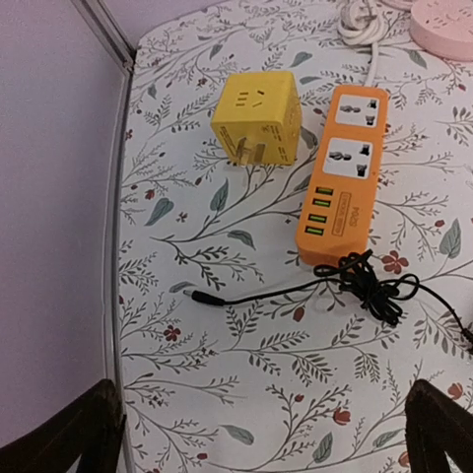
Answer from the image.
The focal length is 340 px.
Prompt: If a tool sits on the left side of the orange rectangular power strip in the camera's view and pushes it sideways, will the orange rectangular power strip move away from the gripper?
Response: yes

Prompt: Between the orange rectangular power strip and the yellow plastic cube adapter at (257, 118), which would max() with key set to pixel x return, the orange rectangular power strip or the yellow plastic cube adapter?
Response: the orange rectangular power strip

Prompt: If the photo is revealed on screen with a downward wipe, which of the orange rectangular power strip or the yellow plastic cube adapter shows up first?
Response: the yellow plastic cube adapter

